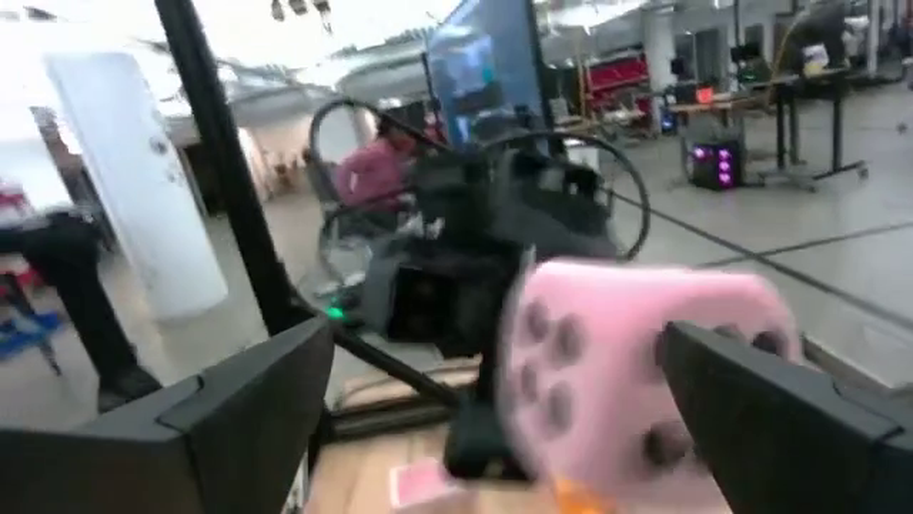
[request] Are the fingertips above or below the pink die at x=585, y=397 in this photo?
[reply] above
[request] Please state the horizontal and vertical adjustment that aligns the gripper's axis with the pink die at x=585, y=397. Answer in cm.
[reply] right by 2.7; down by 2.9
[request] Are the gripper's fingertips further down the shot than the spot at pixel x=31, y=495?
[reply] no
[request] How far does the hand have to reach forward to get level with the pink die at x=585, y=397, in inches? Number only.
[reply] 0.6
